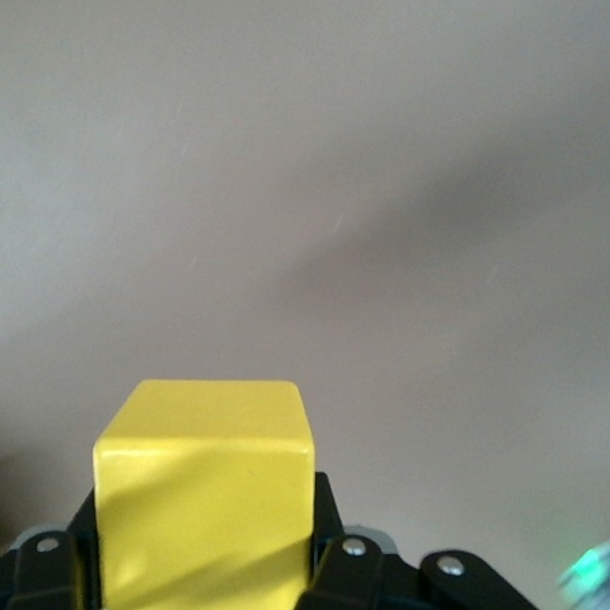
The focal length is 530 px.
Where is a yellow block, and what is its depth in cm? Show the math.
Pixel: (205, 463)
Opposite edges: (96, 507), (311, 507)
Size in the image = 311 - 96 = 215 px
True size: about 4.9 cm
Distance = focal length * true size / size in the image = 530 * 4.9 / 215 = 12.1 cm
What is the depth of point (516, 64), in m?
0.426
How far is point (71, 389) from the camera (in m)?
0.495
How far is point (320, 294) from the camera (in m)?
0.477
